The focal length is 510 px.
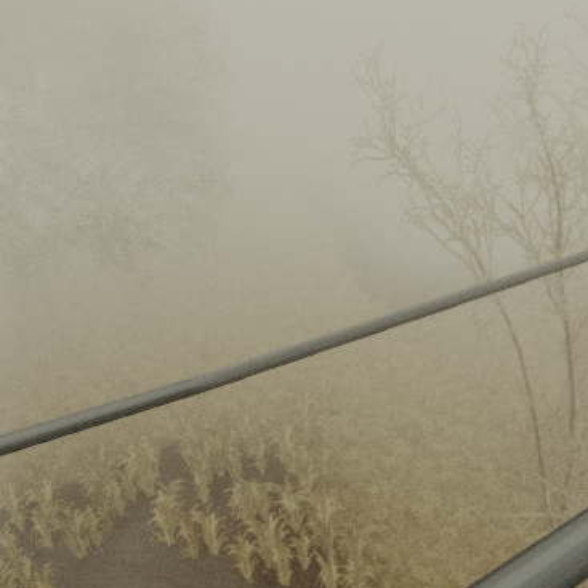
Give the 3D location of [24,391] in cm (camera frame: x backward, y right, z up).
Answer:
(-2142, -1083, -385)

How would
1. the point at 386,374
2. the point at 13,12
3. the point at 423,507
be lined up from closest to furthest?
the point at 423,507, the point at 386,374, the point at 13,12

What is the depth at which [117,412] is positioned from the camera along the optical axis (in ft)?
5.92

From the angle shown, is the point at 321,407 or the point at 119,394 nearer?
the point at 321,407

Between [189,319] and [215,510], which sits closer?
[215,510]

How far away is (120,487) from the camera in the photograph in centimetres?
1532

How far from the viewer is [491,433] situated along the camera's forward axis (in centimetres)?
1639

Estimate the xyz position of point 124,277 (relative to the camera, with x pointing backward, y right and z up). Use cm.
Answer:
(-3162, -1031, 109)

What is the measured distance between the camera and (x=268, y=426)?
1812 cm

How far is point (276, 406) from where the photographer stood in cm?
1887

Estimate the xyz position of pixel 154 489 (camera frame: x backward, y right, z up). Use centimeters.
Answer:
(-1653, -427, -596)

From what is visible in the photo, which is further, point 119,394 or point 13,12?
point 13,12

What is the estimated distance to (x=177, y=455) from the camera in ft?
58.1

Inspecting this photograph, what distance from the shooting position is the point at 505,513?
548 inches

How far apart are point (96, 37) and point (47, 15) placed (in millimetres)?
2294

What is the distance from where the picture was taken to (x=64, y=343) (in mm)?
25103

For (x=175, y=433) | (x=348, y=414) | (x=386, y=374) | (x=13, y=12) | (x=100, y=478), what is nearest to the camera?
(x=100, y=478)

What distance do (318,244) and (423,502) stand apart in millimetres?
20468

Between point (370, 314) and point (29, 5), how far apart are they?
2209 centimetres

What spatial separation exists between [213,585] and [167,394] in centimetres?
1358

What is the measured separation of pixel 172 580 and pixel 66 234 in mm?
17314

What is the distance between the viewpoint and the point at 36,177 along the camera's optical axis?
89.3 ft

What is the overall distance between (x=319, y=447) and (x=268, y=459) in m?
1.65
